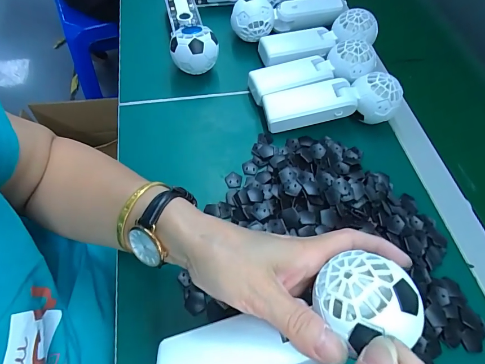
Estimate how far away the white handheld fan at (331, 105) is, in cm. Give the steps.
Edge pixels: (264, 115), (403, 92)
Actual span ≈ 17.3 cm
Apparent span = √((403 - 264)² + (115 - 92)²) = 141 px
Focal length ≈ 310 px
Depth = focal length · actual span / apparent span = 310 · 17.3 / 141 = 38.0 cm
